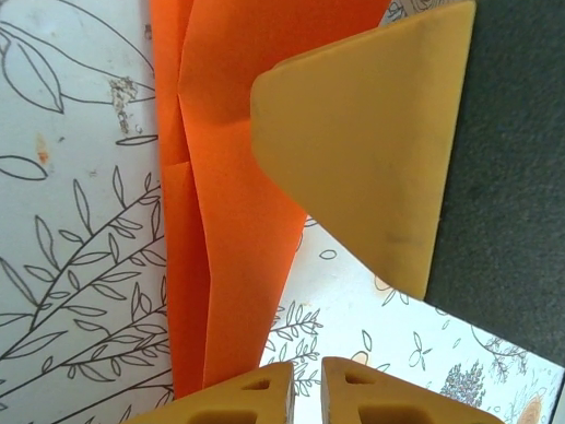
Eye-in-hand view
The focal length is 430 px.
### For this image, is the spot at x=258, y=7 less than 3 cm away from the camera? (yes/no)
No

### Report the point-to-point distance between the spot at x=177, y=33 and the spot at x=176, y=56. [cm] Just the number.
0.4

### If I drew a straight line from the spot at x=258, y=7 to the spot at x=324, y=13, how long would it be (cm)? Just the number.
1.5

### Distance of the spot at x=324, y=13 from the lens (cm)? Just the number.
8.8

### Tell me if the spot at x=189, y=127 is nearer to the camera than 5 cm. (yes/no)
No

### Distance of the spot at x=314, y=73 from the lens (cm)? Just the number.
6.0

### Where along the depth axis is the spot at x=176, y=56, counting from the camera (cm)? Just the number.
7.8

